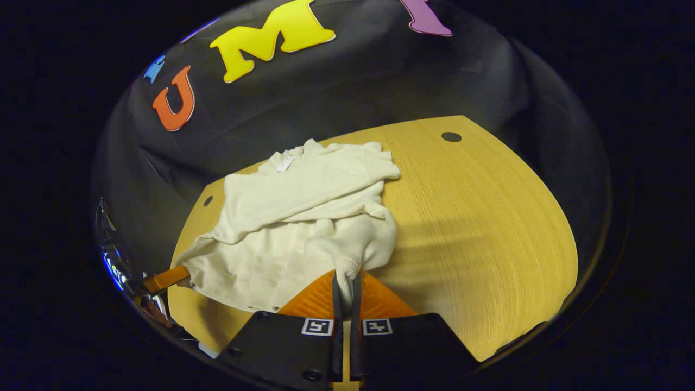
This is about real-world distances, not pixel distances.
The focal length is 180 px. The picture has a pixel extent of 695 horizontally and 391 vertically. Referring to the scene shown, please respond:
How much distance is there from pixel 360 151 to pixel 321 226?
9.37 inches

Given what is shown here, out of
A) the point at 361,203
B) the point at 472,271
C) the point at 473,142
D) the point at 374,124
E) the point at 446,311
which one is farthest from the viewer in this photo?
the point at 374,124

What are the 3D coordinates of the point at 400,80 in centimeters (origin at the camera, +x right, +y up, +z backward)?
(15.2, 39.2, -37.5)

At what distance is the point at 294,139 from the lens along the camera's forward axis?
1.766 ft

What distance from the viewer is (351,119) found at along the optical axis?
492 millimetres

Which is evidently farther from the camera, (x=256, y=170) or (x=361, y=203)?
(x=256, y=170)

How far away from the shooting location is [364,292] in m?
0.10

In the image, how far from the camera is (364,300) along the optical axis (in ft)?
0.31

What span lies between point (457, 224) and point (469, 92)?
537mm

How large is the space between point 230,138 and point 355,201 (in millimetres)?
551

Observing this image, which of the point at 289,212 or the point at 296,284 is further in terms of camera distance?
the point at 289,212

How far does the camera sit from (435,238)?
23.1 centimetres

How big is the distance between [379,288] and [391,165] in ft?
0.93

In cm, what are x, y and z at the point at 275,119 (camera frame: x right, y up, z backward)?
(-23.4, 29.0, -46.6)

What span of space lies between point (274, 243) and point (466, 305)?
33.6 cm

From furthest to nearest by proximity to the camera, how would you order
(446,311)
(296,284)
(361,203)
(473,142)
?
(473,142), (361,203), (296,284), (446,311)

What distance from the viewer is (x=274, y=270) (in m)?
0.26

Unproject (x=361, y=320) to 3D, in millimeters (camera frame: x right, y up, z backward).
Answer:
(7, -72, -70)

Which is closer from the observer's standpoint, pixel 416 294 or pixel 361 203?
pixel 416 294

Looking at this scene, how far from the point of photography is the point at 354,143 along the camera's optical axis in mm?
482

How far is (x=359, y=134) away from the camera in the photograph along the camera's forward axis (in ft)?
1.67

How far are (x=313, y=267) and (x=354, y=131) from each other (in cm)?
49.9

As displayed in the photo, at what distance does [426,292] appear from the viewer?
180 millimetres
